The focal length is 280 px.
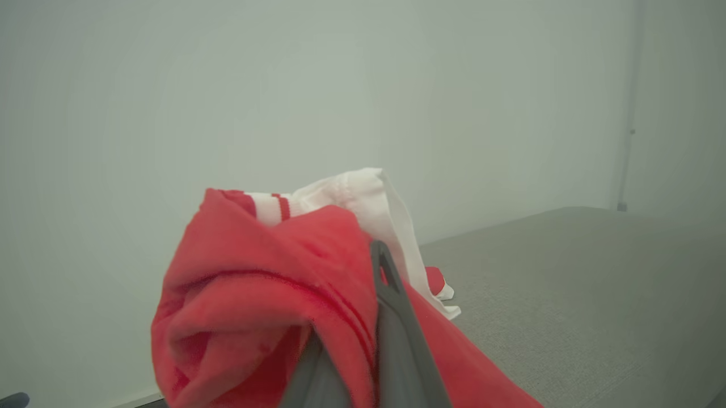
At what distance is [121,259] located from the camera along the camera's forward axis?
2.069 ft

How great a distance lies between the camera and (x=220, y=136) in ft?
2.12

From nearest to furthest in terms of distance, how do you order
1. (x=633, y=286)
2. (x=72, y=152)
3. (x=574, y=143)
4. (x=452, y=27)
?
(x=633, y=286) → (x=72, y=152) → (x=452, y=27) → (x=574, y=143)

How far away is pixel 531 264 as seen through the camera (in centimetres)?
49.2

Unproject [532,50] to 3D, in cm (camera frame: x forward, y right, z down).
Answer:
(80.1, 51.5, -46.5)

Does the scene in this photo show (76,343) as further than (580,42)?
No

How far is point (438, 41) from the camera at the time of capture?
30.64 inches

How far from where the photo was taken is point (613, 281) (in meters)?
0.42

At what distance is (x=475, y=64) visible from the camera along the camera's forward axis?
83.6cm

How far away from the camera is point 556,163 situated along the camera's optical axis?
0.94 metres

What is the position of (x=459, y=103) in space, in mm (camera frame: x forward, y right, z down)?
(858, 309, -319)

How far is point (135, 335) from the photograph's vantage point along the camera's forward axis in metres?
0.68

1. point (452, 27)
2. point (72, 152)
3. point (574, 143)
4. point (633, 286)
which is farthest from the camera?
point (574, 143)

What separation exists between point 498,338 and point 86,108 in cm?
84.0

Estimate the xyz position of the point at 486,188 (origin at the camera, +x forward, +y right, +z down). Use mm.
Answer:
(982, 450, -60)

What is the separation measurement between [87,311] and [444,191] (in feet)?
3.31

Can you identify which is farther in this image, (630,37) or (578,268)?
(630,37)

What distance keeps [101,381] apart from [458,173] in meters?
1.16

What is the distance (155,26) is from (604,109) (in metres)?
1.32

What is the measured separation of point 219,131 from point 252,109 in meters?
0.09

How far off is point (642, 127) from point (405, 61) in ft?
2.65

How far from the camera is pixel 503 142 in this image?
956 mm

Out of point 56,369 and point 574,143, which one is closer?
point 56,369
